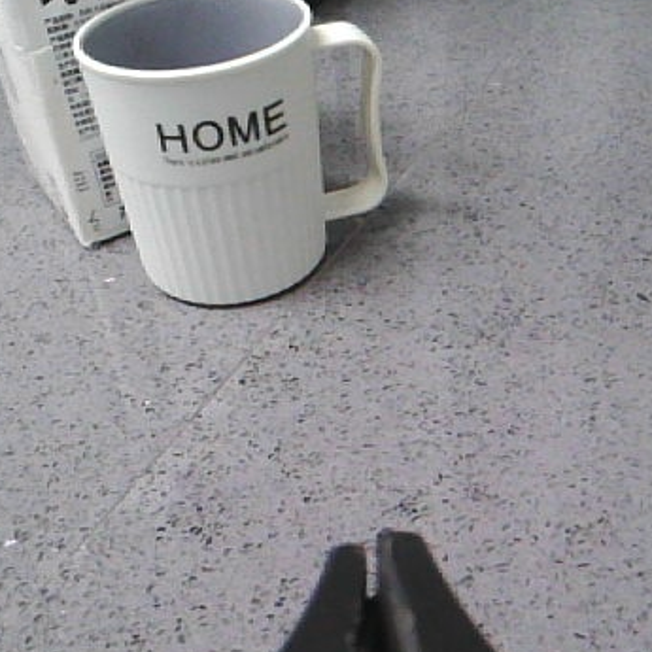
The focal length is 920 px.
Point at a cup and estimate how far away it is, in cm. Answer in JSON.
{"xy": [201, 74], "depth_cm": 28.0}
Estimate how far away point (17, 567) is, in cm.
26.6
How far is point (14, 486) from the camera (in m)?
0.291
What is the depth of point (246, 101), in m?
0.292
